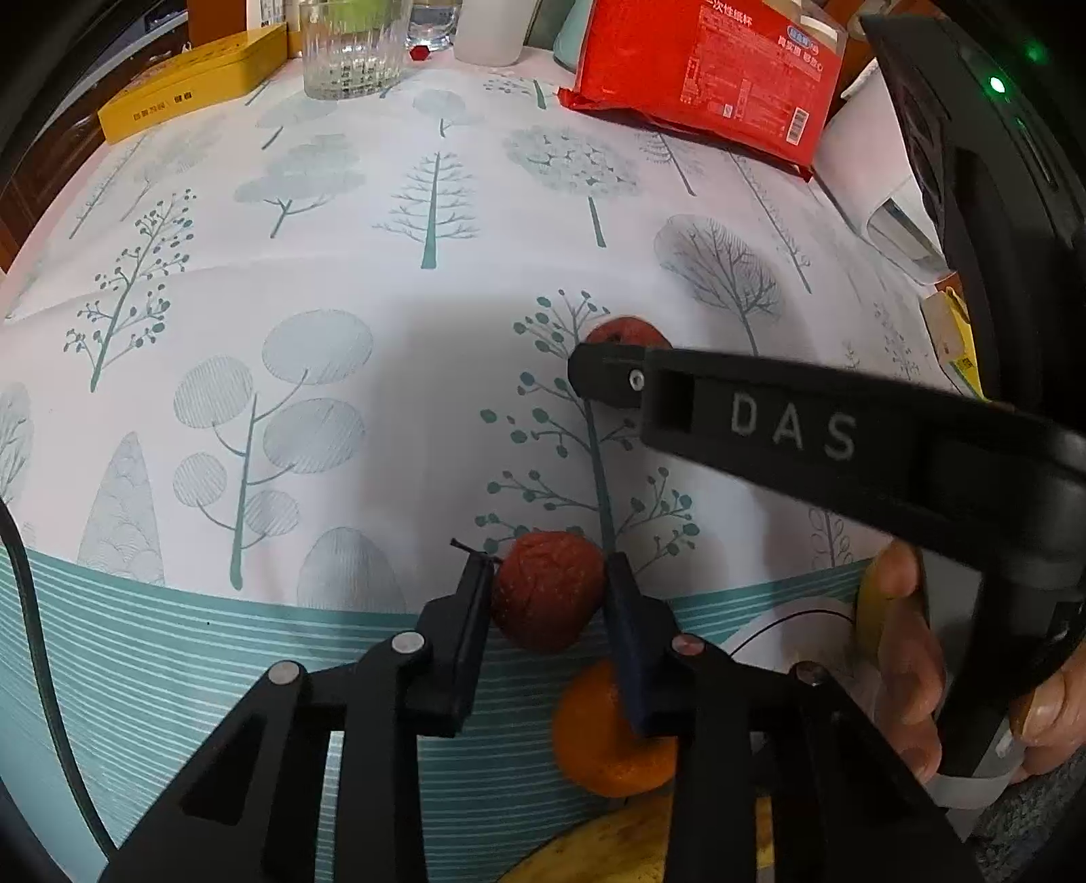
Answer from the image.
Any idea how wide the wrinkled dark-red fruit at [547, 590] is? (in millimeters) 29 mm, roughly.
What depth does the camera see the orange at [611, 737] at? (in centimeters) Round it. 9 cm or so.
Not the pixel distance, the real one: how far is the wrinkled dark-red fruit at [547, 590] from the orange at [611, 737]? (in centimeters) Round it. That's roughly 4 cm.
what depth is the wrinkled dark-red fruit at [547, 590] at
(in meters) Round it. Roughly 0.10 m from the viewpoint.
